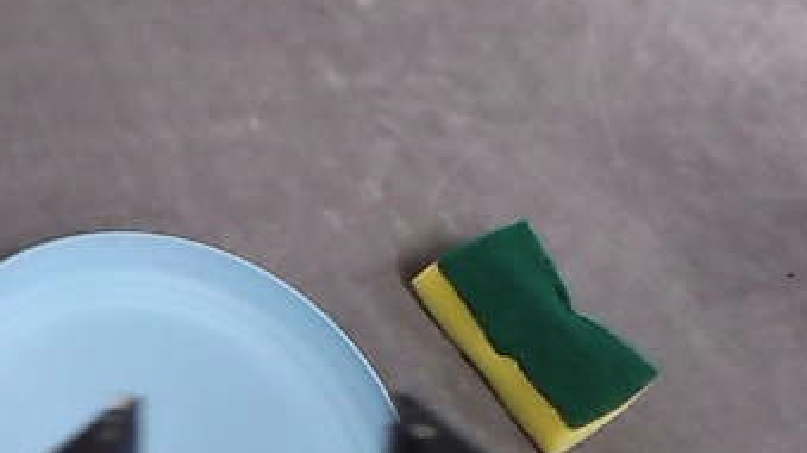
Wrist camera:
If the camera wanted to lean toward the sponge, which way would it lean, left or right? right
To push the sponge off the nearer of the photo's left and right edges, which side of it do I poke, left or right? left
